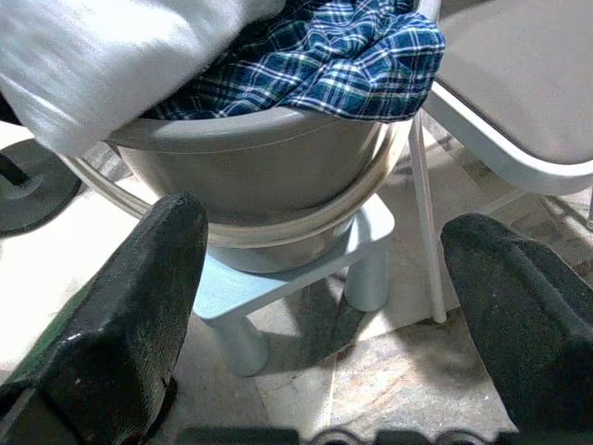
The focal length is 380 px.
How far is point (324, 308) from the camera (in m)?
0.761
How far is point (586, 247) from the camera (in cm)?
78.2
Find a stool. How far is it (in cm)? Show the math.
Pixel: (232, 294)
Edges: (209, 325), (392, 229)
Size in the image = sqrt((392 - 209)^2 + (325 - 229)^2) = 207 px
True size ≈ 27.2 cm
Distance from the camera = focal length * true size / size in the image = 380 * 27.2 / 207 = 49.9 cm
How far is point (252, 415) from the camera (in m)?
0.672
